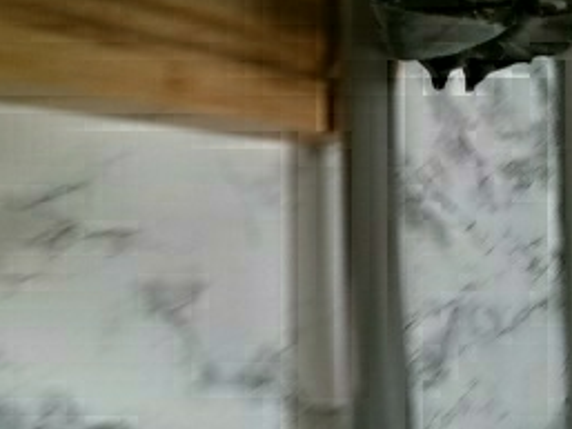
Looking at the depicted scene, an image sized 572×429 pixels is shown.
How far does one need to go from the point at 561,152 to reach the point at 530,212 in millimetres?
45

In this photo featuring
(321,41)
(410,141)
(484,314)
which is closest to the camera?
(321,41)

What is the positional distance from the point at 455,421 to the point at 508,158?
0.374ft

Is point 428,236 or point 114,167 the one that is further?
point 428,236

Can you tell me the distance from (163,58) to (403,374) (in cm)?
10.0

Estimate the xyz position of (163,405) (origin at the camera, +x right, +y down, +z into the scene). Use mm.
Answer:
(-30, 48, 176)

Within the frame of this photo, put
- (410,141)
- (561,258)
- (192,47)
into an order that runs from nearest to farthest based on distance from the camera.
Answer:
(192,47)
(410,141)
(561,258)

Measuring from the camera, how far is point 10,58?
0.138 m

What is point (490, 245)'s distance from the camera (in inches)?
11.07

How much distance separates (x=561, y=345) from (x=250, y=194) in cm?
19.3

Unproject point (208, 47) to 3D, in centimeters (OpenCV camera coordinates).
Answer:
(-1.9, -4.1, 16.8)

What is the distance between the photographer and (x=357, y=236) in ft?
0.599

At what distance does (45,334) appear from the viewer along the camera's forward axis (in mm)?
158

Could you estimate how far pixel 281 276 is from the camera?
8.02 inches

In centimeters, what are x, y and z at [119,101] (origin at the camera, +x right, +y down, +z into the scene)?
(-3.7, -2.5, 15.4)

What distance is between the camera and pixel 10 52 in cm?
13.8

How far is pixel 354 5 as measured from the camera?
189 mm

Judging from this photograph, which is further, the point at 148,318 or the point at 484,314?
the point at 484,314

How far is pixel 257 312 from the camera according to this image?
197 millimetres

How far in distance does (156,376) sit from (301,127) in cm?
7.4

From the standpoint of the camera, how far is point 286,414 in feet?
0.663

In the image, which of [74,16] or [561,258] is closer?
[74,16]

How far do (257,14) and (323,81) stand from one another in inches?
1.07
